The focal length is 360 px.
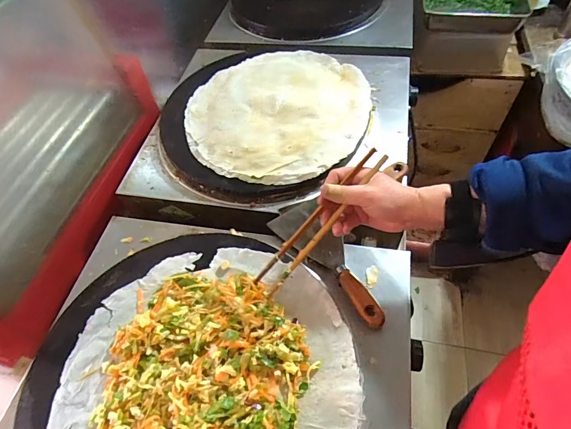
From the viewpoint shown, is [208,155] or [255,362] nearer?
[255,362]

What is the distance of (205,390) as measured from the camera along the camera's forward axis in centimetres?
40.8

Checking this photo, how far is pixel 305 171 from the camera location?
1.921 feet

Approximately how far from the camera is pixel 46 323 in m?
0.631

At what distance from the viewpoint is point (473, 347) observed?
1193mm

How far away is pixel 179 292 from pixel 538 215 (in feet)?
1.411

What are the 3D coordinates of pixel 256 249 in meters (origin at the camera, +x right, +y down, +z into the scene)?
(-0.041, 0.050, 0.521)

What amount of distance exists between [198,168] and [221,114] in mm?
115

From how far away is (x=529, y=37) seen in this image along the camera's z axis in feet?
2.963

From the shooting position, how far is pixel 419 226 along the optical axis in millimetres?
445

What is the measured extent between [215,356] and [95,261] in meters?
0.269

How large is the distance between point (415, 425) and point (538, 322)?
3.348 ft

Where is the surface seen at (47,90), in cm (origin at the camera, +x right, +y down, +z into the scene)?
(-54.2, -28.1, 82.9)

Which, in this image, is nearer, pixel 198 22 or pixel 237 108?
pixel 237 108

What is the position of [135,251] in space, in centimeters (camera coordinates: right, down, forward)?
(-23.5, 5.9, 57.2)

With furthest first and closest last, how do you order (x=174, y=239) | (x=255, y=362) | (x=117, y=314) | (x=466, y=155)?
(x=466, y=155)
(x=174, y=239)
(x=117, y=314)
(x=255, y=362)

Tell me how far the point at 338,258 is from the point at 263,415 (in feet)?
0.731

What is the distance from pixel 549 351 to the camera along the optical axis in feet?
0.812

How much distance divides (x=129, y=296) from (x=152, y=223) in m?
0.141

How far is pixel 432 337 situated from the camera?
1236mm

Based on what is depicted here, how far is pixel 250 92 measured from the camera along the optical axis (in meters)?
0.681

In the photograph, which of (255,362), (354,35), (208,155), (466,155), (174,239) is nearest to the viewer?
(255,362)

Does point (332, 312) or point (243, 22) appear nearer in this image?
point (332, 312)
